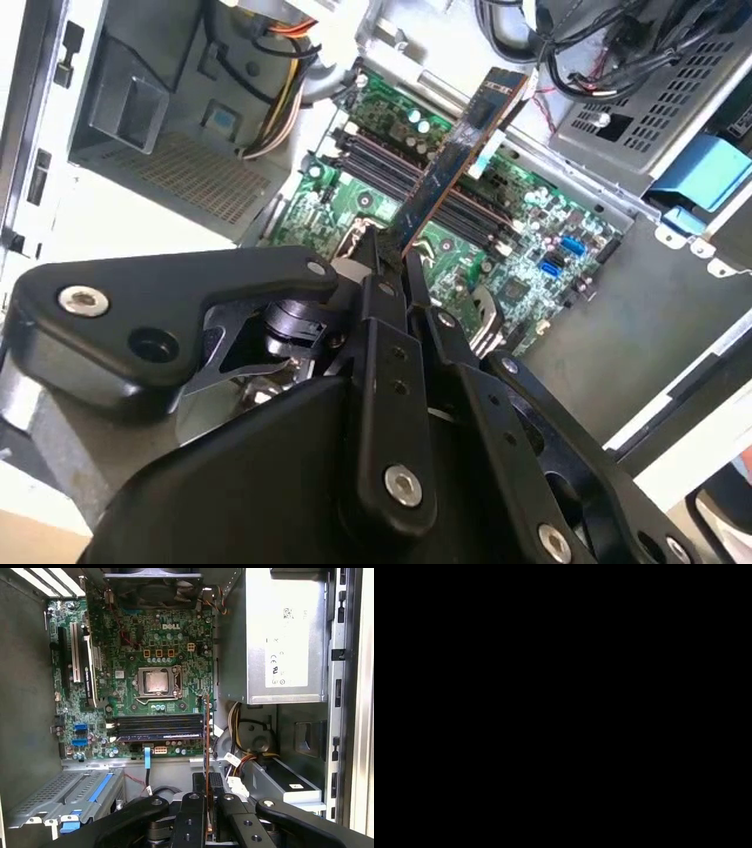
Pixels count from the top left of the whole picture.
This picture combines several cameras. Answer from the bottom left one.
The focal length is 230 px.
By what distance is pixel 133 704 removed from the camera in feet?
1.180

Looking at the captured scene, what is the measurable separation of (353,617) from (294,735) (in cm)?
12.0

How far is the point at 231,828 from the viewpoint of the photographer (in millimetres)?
91

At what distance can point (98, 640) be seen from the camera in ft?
0.980

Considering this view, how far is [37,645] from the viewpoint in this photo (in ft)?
1.036

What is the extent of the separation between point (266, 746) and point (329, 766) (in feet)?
0.527

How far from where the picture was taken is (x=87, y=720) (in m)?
0.359

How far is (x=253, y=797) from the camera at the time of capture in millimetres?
326

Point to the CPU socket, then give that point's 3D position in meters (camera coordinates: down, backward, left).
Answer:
(156, 680), at (-0.046, -0.352, 0.046)

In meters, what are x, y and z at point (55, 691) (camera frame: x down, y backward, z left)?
(-0.029, -0.351, 0.202)

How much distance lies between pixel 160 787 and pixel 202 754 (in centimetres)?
8.9

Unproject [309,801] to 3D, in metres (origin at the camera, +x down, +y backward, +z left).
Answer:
(0.095, -0.237, -0.127)

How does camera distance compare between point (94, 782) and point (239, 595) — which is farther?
point (94, 782)

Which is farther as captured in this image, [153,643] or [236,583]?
[153,643]

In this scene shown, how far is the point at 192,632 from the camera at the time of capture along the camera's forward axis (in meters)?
0.353

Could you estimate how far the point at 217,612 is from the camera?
1.160 feet

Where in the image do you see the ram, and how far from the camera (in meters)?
(190, 735), 0.348 meters

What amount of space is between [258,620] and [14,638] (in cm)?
27.9

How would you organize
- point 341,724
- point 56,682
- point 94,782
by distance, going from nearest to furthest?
point 341,724
point 94,782
point 56,682
